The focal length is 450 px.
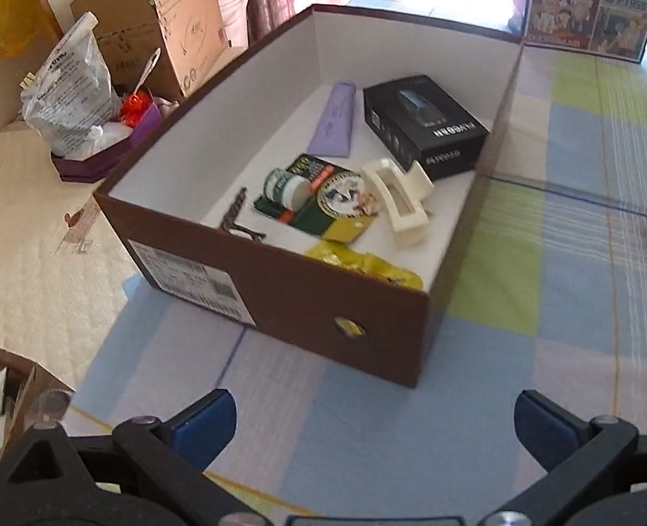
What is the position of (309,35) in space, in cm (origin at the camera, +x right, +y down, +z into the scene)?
(-2.2, -26.5, 48.4)

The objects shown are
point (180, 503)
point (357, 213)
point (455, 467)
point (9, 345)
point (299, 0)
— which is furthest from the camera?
point (299, 0)

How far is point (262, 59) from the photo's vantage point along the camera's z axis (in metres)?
0.427

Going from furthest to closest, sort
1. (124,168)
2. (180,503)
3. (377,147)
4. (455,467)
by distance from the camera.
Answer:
1. (377,147)
2. (124,168)
3. (455,467)
4. (180,503)

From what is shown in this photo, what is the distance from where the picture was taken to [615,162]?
0.429 m

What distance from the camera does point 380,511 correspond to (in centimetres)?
25.7

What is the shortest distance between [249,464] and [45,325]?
2.151 ft

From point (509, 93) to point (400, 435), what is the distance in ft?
0.931

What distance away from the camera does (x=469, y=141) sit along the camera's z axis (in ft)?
1.320

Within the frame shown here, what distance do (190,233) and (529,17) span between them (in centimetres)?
59.4

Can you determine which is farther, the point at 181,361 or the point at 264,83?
the point at 264,83

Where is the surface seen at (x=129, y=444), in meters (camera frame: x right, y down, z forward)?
(-0.041, 0.037, 0.083)

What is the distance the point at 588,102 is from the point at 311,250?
0.427m

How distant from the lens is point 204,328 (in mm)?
355

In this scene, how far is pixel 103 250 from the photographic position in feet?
2.704

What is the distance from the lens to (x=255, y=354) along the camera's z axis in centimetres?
33.7

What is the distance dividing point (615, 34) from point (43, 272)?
1.136 m

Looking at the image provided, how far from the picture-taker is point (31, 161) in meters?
1.087

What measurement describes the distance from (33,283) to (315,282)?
0.822 meters

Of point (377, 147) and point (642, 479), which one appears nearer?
point (642, 479)

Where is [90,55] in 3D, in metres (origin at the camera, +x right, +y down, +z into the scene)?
(-0.594, -0.517, 0.940)

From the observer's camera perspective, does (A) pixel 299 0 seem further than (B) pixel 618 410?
Yes

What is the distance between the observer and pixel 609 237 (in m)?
0.369
